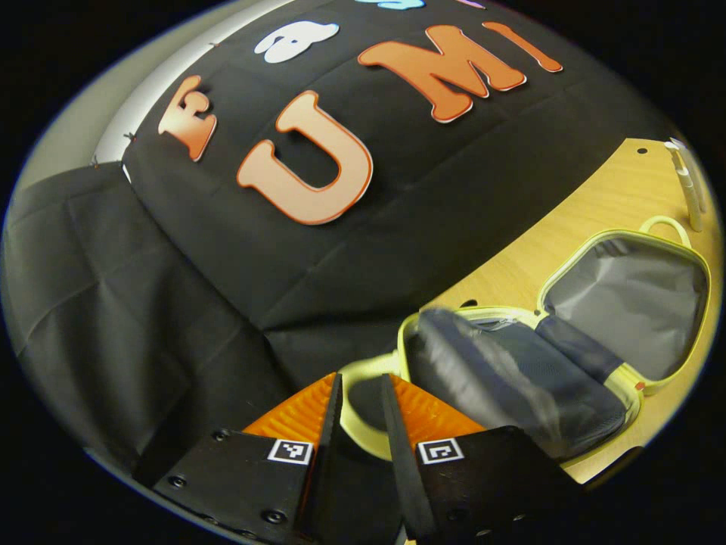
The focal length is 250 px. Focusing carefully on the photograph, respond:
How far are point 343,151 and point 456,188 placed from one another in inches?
10.69

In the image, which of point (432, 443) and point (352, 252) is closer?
point (432, 443)

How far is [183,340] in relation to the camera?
503 mm

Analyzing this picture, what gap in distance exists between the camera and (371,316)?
696 millimetres

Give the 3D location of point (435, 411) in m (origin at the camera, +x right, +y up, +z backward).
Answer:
(0.036, -0.078, -0.097)

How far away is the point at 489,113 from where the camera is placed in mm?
397

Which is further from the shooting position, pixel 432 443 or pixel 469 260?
pixel 469 260

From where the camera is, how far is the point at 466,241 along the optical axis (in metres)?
0.57

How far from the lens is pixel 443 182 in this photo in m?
0.50

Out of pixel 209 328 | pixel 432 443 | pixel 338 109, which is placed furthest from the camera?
pixel 209 328

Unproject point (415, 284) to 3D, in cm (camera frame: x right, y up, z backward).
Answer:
(14.1, -3.8, -63.9)

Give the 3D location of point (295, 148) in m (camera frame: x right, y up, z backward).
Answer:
(-0.153, 0.321, -0.471)

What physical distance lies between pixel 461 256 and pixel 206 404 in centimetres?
77.9

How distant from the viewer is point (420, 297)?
0.66 m

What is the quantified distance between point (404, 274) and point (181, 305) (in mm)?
655

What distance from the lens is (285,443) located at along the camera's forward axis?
6.4 centimetres

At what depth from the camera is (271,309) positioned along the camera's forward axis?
0.71 metres

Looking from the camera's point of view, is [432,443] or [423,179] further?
[423,179]

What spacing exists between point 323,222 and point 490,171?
429mm

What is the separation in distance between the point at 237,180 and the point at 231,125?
177 millimetres

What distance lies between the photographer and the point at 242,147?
46.9cm

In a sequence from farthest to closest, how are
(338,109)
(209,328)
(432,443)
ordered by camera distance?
(209,328) > (338,109) > (432,443)

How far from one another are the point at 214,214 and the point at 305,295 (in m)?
0.37
